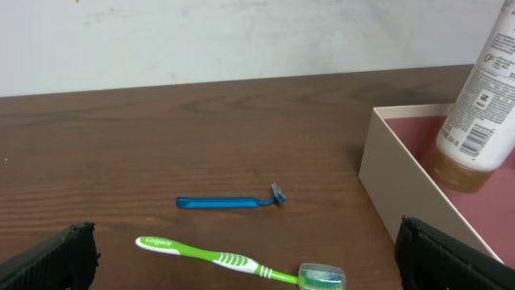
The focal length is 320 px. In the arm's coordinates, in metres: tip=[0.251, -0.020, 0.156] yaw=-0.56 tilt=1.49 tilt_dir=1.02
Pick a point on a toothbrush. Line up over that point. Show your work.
Toothbrush: at (321, 283)
Spot straight below the gripper: below the picture
Offset right in the picture ≈ 0.064 m
Offset up in the picture ≈ 0.084 m
Picture right, in the arm's axes = (cos(yaw), sin(yaw)) = (cos(-0.56), sin(-0.56)) = (0.847, -0.531)
Picture up, in the arm's axes = (-sin(yaw), cos(yaw)) = (0.531, 0.847)
Move = offset right * picture right + offset up * picture up = 0.064 * (0.847, -0.531) + 0.084 * (0.531, 0.847) = (0.099, 0.037) m
New position = tip + move = (0.251, -0.020) + (0.099, 0.037) = (0.350, 0.017) m
Distance to move = sqrt(0.099^2 + 0.037^2) = 0.106 m
Lined up before moving (within 0.02 m)? 0.106 >= 0.02, so no
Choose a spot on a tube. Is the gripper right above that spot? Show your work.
Tube: at (500, 104)
Spot straight below the gripper: below the picture
Offset right in the picture ≈ 0.194 m
Offset up in the picture ≈ 0.143 m
Picture right, in the arm's axes = (cos(yaw), sin(yaw)) = (cos(-0.56), sin(-0.56)) = (0.847, -0.531)
Picture up, in the arm's axes = (-sin(yaw), cos(yaw)) = (0.531, 0.847)
Move = offset right * picture right + offset up * picture up = 0.194 * (0.847, -0.531) + 0.143 * (0.531, 0.847) = (0.240, 0.018) m
New position = tip + move = (0.251, -0.020) + (0.240, 0.018) = (0.491, -0.002) m
Distance to move = sqrt(0.240^2 + 0.018^2) = 0.241 m
Lined up (within 0.02 m)? 0.241 >= 0.02, so no
